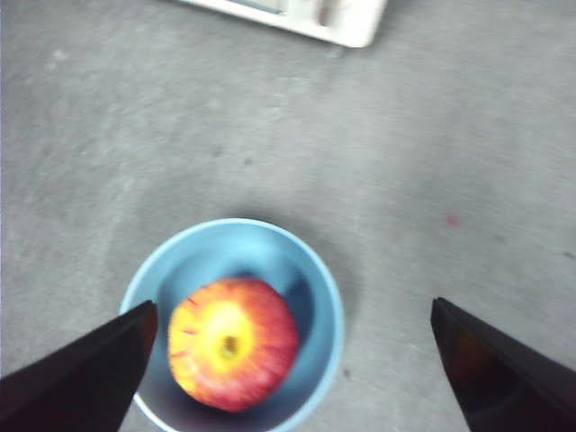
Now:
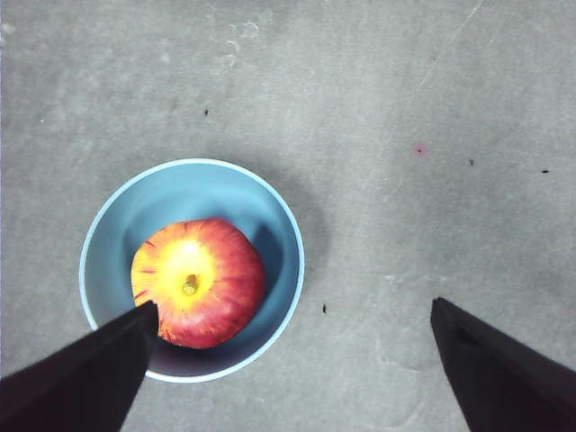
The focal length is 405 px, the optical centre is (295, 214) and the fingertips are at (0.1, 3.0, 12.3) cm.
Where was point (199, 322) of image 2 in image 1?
[234, 388]
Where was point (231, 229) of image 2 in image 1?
[272, 293]
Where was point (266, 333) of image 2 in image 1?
[296, 401]
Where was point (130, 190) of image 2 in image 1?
[175, 243]
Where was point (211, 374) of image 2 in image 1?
out of view
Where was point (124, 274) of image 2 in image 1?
[161, 329]
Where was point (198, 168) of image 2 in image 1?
[240, 227]
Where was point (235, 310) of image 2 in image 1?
[271, 378]
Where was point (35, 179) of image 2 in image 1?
[71, 211]
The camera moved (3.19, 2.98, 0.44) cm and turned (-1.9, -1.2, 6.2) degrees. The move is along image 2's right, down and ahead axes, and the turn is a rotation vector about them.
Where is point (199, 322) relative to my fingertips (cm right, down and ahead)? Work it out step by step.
Same point in image 1: (234, 388)
Lens distortion: small
Corrected for the turn = (234, 388) rotated by (1.9, 1.2, -6.2) degrees = (262, 377)
Shift in x = 262 − 199 = 63 px
Pixels from centre = 262 − 295 = -33 px
Depth = (focal length × move right − pixels from centre × move ahead) / shift = (405 × 3.19 − (-33) × 0.44) / 63 = (1291.95 − (-14.52)) / 63 = 1306.47 / 63 = 20.7 cm
Right of the camera = (x − centre x) × depth / focal length = (199 − 295) × 20.7 / 405 = -4.9 cm
Down from the camera = (y − centre y) × depth / focal length = (322 − 214) × 20.7 / 405 = 5.5 cm
From the fingertips = (right, down, depth) − fingertips = (-4.9, 5.5, 20.7) − (0.1, 3.0, 12.3) = (-5.0, 2.5, 8.4) cm
Would closing now pinch that exact spot? no
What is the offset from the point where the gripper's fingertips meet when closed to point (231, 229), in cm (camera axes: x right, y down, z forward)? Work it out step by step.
Same point in image 1: (272, 293)
Lens distortion: small
Corrected for the turn = (272, 293) rotated by (1.9, 1.2, -6.2) degrees = (288, 281)
Shift in x = 288 − 231 = 57 px
Pixels from centre = 288 − 295 = -7 px
Depth = (focal length × move right − pixels from centre × move ahead) / shift = (405 × 3.19 − (-7) × 0.44) / 57 = (1291.95 − (-3.08)) / 57 = 1295.03 / 57 = 22.7 cm
Right of the camera = (x − centre x) × depth / focal length = (231 − 295) × 22.7 / 405 = -3.6 cm
Down from the camera = (y − centre y) × depth / focal length = (229 − 214) × 22.7 / 405 = 0.8 cm
From the fingertips = (right, down, depth) − fingertips = (-3.6, 0.8, 22.7) − (0.1, 3.0, 12.3) = (-3.7, -2.2, 10.4) cm
Would closing now pinch that exact spot? no
